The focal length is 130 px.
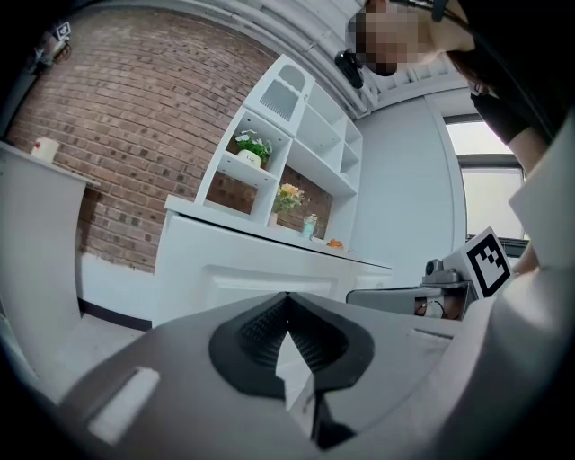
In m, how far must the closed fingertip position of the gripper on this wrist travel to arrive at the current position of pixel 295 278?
0.124

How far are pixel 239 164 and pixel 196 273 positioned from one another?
1.666 feet

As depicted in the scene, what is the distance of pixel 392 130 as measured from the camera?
1.149m

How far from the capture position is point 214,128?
2.185 feet

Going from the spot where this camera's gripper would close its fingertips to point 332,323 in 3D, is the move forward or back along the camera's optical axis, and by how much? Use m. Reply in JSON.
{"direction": "back", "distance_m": 0.058}

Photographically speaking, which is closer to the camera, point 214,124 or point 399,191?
point 214,124

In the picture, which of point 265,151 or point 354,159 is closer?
point 265,151

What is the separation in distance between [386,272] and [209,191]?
40.76 inches

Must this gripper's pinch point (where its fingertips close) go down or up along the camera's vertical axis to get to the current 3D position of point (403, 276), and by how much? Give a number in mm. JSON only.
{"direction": "down", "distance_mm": 331}

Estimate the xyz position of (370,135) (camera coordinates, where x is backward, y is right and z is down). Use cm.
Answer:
(-137.2, 106.9, -117.9)

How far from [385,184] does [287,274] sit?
1426 mm

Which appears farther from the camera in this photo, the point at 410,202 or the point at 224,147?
the point at 410,202

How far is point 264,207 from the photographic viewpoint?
2.037 feet

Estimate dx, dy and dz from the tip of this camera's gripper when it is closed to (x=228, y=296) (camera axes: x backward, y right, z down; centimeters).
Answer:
(-5.5, -8.7, 4.1)

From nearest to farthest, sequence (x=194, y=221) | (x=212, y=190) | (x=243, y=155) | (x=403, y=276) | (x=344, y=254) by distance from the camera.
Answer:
(x=194, y=221) → (x=344, y=254) → (x=243, y=155) → (x=212, y=190) → (x=403, y=276)

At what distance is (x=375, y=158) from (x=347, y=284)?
1.558 metres

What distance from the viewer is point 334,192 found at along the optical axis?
45.06 inches

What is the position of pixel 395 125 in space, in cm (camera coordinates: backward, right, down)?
(-111.3, 128.9, -121.0)

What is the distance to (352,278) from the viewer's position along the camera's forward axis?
350 millimetres

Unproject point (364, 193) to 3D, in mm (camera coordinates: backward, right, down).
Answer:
(-1293, 815, -356)

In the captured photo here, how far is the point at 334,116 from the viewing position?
96.4 centimetres

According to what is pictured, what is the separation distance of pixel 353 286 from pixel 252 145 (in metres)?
0.688

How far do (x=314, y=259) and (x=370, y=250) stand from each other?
1.123 metres

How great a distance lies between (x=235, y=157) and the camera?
0.482 m

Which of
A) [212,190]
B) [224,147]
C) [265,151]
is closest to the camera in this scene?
[224,147]

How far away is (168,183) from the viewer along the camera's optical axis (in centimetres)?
56.8

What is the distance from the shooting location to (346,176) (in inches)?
41.25
